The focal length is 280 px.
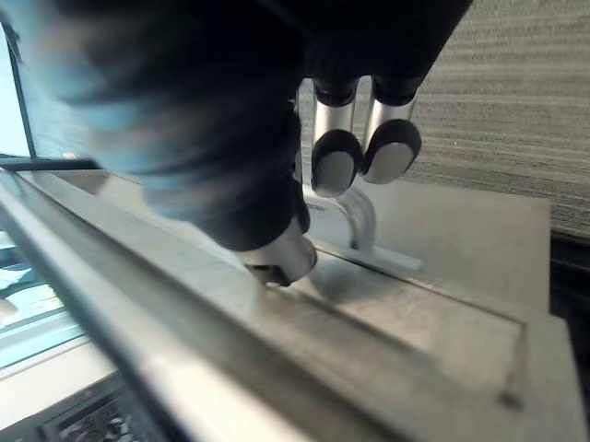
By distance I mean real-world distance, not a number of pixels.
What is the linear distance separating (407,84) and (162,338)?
119 mm

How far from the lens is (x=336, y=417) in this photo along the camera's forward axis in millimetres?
78

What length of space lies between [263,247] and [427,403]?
0.224ft

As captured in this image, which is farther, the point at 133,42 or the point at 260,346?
the point at 260,346

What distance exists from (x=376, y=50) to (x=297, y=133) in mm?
33

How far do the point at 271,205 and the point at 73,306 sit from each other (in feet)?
0.305

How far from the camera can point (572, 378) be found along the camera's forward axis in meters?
0.094

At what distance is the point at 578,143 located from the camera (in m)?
0.439

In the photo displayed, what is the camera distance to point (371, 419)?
0.256 feet

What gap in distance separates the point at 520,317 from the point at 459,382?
0.051 metres

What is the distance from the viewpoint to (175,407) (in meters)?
0.075

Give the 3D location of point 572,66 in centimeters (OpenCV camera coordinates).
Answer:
(44.9, -26.0, 42.1)

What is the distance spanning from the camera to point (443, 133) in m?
0.555

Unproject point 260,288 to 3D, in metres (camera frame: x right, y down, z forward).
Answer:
(-0.011, 0.023, 0.114)

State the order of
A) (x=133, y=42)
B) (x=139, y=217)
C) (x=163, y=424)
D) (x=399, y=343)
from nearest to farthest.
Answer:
1. (x=133, y=42)
2. (x=163, y=424)
3. (x=399, y=343)
4. (x=139, y=217)

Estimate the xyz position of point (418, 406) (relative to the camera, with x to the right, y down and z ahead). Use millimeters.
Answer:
(39, 52, 82)

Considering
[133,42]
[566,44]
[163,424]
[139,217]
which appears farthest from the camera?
[566,44]

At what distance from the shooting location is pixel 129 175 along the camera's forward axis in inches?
2.44

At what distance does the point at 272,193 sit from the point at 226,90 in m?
0.024

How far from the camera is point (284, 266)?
87 millimetres

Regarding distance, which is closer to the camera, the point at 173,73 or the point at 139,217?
the point at 173,73

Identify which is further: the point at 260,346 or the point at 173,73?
the point at 260,346

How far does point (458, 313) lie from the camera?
0.115 meters
